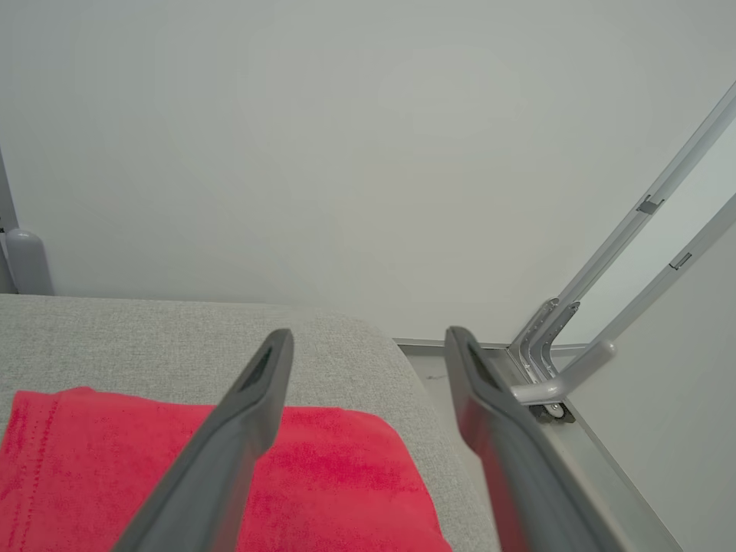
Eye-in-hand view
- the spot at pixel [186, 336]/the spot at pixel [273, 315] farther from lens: spot at pixel [273, 315]
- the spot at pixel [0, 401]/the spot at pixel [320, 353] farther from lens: spot at pixel [320, 353]
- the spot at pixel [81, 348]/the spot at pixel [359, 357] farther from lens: spot at pixel [359, 357]
